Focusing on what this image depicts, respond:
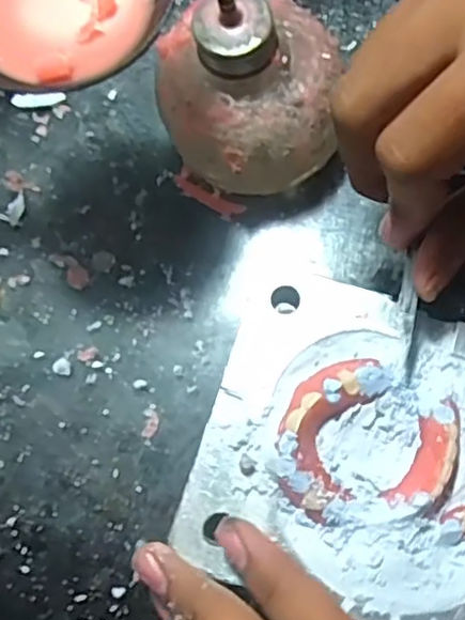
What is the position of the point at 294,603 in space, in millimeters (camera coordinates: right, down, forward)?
(18, 84, 186)

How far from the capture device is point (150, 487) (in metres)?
0.268

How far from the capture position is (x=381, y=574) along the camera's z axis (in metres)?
0.212

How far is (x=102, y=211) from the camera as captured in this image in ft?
0.983

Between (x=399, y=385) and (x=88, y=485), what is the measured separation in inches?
5.16

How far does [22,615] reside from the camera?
26.0 cm

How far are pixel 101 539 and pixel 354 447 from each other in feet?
0.355

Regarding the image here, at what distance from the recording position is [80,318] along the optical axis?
0.945 feet

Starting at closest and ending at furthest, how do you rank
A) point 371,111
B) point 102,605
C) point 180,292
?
point 371,111 < point 102,605 < point 180,292

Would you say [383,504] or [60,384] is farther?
[60,384]

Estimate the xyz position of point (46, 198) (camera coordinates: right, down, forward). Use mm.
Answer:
(-81, -49, 304)

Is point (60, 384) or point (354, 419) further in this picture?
point (60, 384)

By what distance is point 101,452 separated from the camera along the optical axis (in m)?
0.273

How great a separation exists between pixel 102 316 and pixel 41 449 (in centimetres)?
5.9

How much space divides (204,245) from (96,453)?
0.097 metres

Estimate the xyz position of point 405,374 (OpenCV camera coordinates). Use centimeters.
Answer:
(6.3, 2.3, 22.9)

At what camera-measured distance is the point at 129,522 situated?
10.42 inches

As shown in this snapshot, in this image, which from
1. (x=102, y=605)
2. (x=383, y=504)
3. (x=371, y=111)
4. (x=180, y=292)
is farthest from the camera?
(x=180, y=292)

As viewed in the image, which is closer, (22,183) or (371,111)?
(371,111)

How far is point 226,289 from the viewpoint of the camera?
0.284 meters

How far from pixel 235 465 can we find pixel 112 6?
0.151 m

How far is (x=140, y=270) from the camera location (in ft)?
0.948

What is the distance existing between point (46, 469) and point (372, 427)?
134 mm
